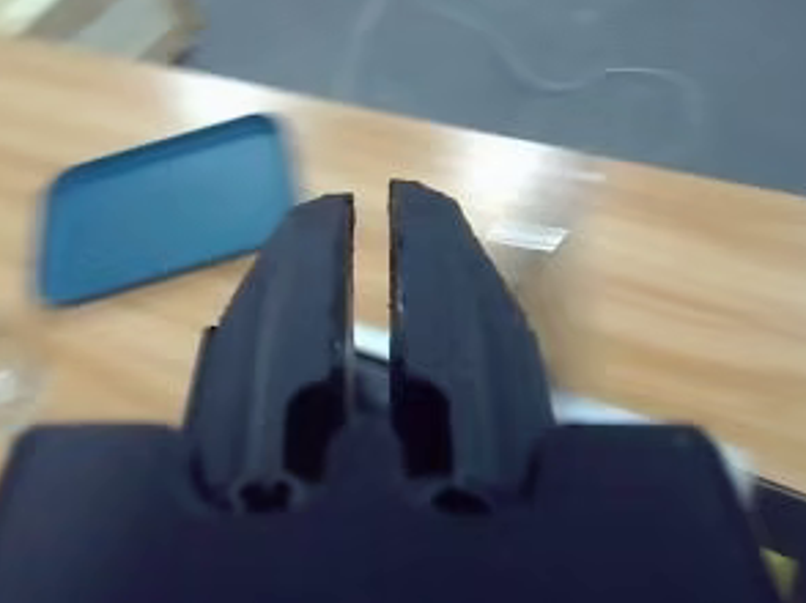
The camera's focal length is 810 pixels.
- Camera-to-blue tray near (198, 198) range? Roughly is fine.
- 0.72 metres
